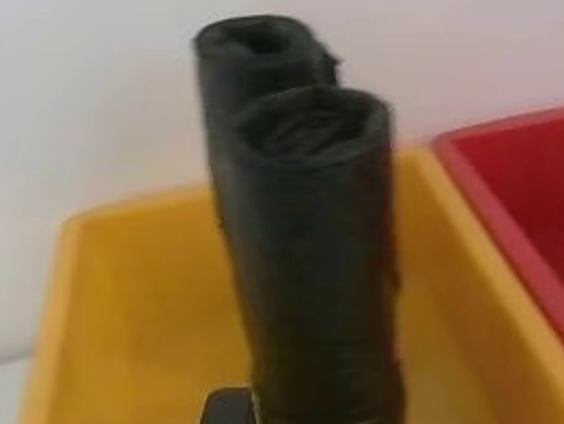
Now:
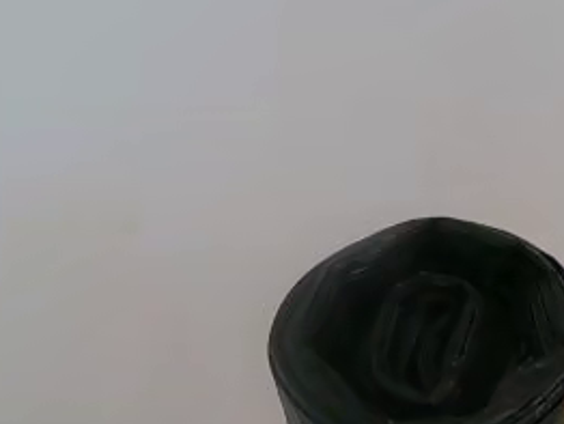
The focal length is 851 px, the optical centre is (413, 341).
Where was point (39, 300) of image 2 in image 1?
out of view
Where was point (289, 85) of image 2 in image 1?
out of view
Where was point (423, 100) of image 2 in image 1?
out of view
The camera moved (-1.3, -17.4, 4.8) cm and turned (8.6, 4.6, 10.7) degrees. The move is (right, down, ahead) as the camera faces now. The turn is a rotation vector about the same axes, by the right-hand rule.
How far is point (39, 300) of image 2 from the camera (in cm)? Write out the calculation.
Match in image 1: out of view, so can't triangulate
Estimated depth ≈ 29.3 cm
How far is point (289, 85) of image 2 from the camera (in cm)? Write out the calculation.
Match in image 1: out of view, so can't triangulate
Estimated depth ≈ 30.7 cm
